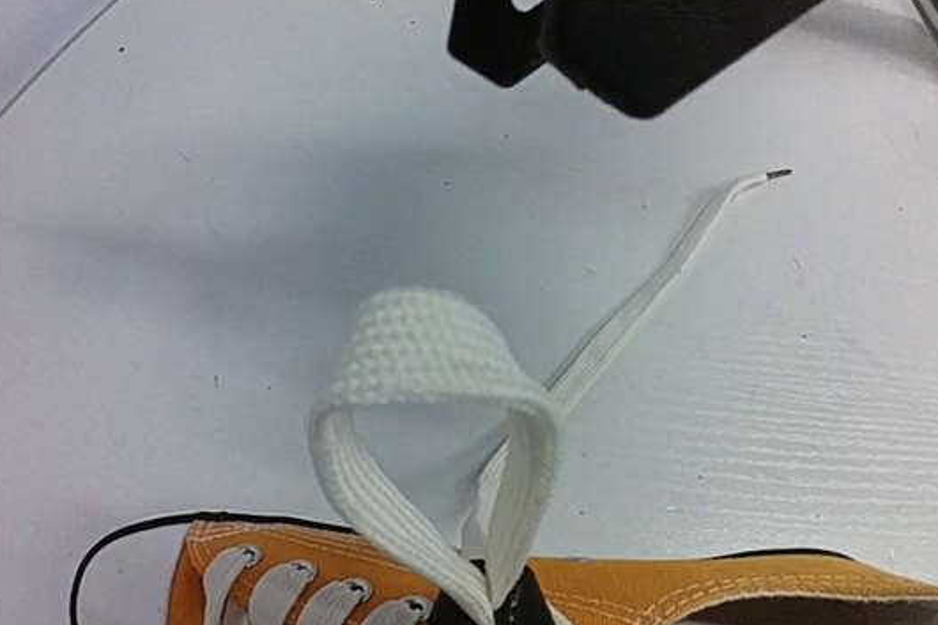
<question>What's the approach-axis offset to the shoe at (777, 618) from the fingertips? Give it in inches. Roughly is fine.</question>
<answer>1 in</answer>
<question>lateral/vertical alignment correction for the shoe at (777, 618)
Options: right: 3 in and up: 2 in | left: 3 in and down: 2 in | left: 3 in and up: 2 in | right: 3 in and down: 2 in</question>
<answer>right: 3 in and down: 2 in</answer>
